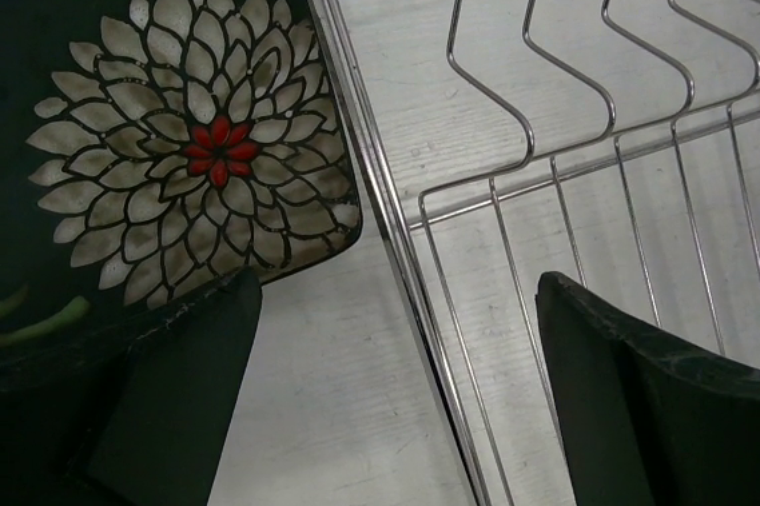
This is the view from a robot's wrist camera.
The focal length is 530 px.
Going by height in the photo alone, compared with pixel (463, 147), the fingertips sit lower.
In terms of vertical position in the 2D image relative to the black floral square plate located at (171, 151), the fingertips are further down.
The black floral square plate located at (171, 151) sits 4.9 inches from the gripper's fingertips.
